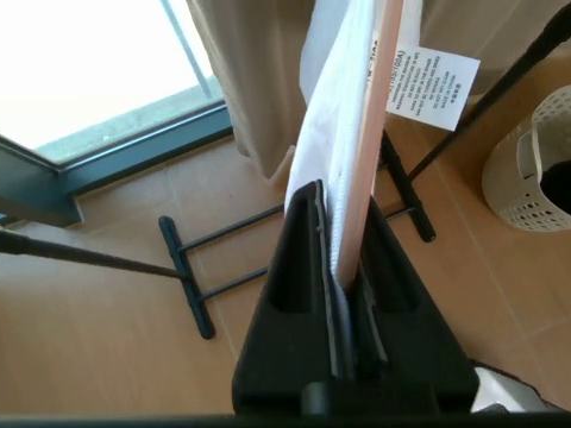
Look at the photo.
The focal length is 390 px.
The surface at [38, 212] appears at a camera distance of 104.9 cm.
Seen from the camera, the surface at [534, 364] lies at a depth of 111.4 cm.
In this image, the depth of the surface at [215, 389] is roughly 113.3 cm.
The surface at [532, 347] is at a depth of 112.3 cm.
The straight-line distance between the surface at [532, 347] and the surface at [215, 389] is 93.6 cm.
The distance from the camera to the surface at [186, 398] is 113.1 cm.
